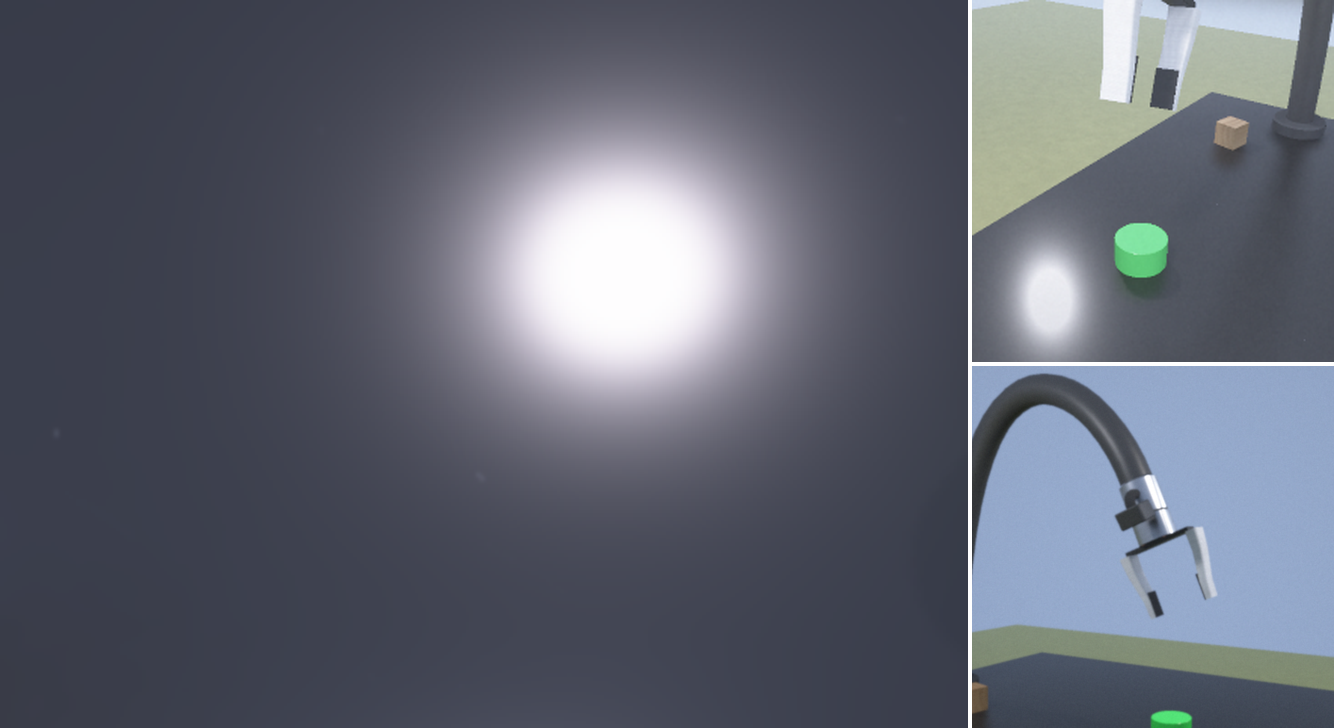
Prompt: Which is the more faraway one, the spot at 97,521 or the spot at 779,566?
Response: the spot at 97,521

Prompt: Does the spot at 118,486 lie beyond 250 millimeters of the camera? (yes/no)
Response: yes

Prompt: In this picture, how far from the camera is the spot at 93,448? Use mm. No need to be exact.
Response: 426 millimeters

